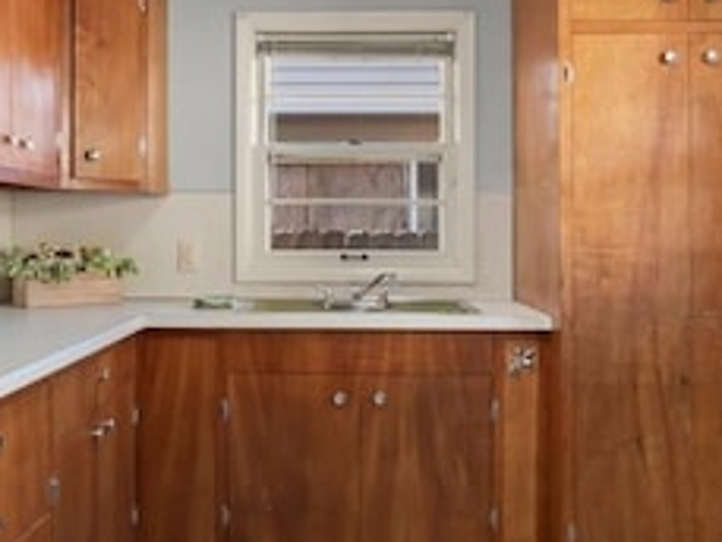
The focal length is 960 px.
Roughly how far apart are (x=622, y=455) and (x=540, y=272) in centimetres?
67

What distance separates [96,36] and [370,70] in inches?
43.7

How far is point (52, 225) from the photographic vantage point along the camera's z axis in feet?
12.7

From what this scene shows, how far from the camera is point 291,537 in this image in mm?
3338

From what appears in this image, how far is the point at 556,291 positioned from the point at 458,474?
2.34 ft

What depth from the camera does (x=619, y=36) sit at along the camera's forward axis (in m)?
3.03

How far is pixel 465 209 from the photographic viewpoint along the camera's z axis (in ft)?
12.8

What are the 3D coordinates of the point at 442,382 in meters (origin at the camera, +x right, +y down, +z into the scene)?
(0.28, 0.37, 3.30)

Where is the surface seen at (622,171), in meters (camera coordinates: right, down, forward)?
(0.84, -0.33, 3.06)

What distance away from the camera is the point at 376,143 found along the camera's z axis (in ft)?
12.9

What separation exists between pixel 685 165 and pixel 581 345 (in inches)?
26.2

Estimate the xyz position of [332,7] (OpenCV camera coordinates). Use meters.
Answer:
(-0.11, -1.08, 3.85)

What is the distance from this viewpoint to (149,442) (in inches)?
131

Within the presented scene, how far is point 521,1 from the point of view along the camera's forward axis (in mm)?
3625

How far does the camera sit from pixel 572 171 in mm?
3055

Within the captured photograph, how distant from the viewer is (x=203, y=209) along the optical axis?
394cm

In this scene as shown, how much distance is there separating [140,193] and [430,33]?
1.34 metres

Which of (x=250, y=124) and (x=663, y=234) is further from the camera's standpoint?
(x=250, y=124)

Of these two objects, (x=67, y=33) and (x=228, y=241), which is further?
(x=228, y=241)

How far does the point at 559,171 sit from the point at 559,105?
213mm

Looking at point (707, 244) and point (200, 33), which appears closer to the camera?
point (707, 244)
